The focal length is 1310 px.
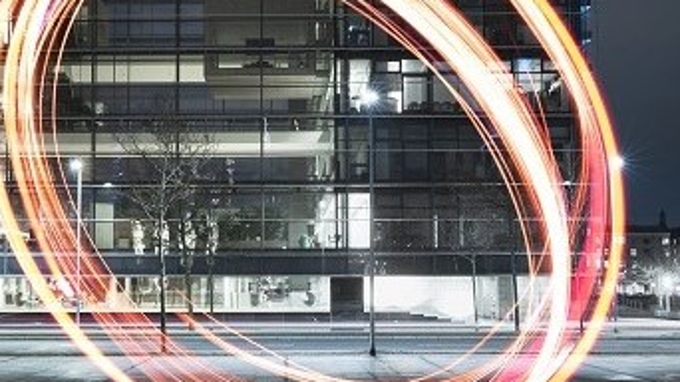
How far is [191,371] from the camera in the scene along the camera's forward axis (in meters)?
34.4

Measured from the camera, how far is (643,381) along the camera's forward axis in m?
31.7

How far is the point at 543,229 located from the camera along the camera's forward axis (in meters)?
78.0

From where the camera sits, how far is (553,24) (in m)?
25.6

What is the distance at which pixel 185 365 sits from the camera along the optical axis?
3685 centimetres

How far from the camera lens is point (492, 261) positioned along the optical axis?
256 ft

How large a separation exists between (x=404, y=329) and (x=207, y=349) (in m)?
18.6

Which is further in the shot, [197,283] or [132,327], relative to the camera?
[197,283]

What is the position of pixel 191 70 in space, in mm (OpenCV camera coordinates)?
(-8995, -7304, 78910)

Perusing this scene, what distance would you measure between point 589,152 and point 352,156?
16.1m

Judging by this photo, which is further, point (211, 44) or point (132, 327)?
point (211, 44)

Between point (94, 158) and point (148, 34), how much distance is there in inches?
324

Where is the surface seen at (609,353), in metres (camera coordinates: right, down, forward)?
(8.88, 5.36, 44.12)

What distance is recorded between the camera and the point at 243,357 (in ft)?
138

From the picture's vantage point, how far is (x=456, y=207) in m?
78.5

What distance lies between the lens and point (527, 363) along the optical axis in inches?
1555

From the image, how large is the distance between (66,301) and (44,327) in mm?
5829

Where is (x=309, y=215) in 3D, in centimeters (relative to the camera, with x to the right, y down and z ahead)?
(-188, 149, 7877)

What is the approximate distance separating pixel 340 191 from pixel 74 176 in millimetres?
15951

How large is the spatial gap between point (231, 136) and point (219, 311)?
10.6 meters
